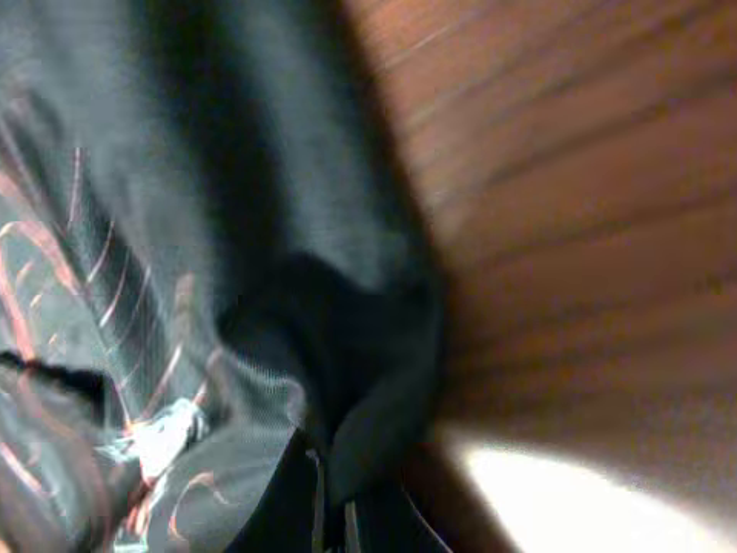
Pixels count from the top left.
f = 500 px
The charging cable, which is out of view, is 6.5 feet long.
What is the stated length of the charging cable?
The charging cable is stated to be 6.5 feet long.

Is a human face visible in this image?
No, none is visible.

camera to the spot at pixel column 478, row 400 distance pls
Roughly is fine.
around 83 mm

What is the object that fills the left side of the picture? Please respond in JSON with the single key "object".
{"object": "dark printed fabric"}

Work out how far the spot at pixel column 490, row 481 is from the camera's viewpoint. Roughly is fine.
around 88 mm

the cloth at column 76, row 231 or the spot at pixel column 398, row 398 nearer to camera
the spot at pixel column 398, row 398

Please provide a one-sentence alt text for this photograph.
A close-up, blurry view shows dark fabric with a pale and reddish printed design lying on a brown wooden surface.

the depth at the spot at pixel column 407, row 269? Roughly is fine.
around 82 mm

